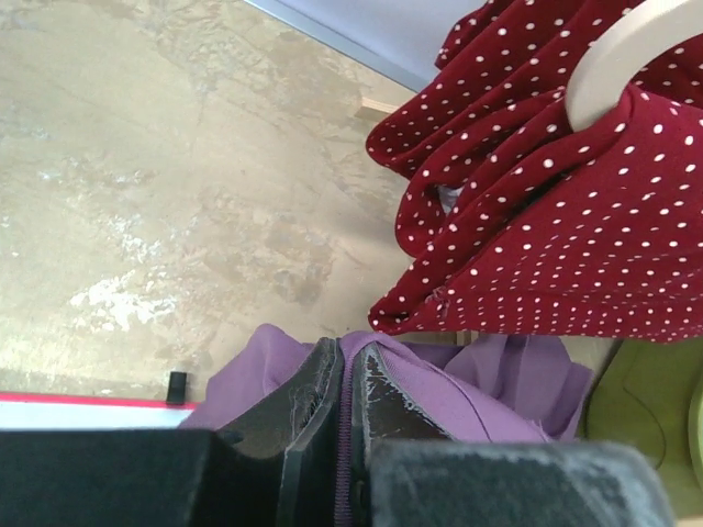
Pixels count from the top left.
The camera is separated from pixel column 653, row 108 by 15 cm.
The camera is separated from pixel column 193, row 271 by 44 cm.
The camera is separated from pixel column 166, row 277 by 43 cm.
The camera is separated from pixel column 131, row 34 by 46 cm.
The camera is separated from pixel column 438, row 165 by 24 cm.
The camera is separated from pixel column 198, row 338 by 43 cm.
